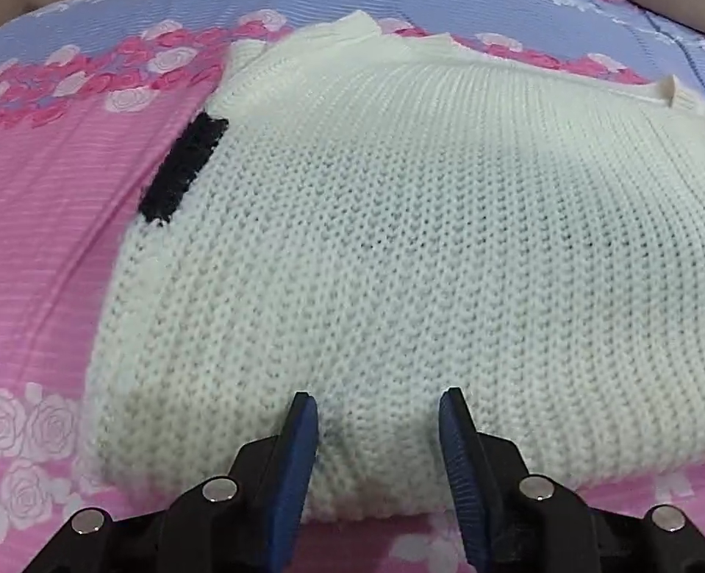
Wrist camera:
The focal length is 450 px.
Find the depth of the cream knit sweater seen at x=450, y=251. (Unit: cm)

approximately 13.2 centimeters

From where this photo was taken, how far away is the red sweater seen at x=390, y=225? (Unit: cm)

no red sweater in this image

